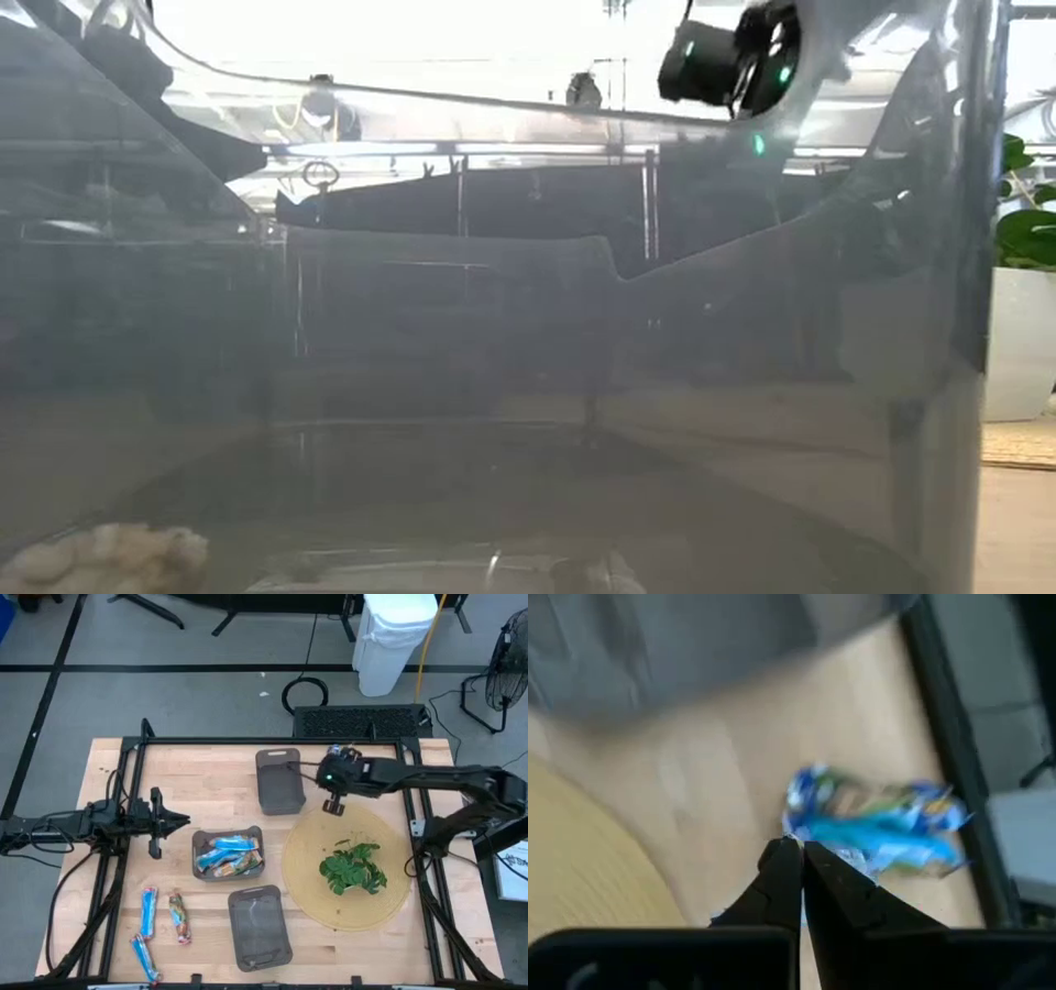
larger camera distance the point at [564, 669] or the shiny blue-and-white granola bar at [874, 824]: The shiny blue-and-white granola bar at [874, 824].
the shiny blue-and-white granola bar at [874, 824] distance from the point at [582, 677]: 188 millimetres.
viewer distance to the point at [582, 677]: 181 millimetres.
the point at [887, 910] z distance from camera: 65 millimetres.
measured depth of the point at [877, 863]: 234 millimetres.
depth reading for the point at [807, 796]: 225 millimetres.
